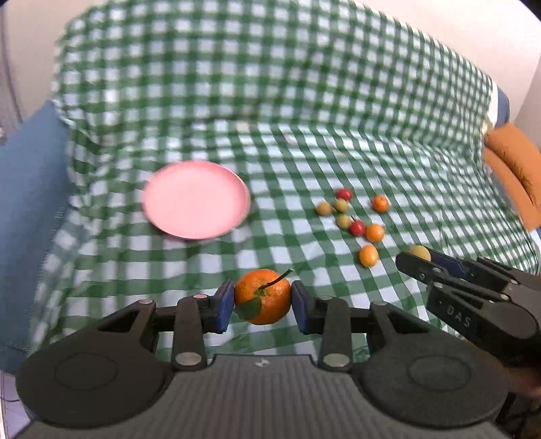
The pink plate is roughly 8 inches across.
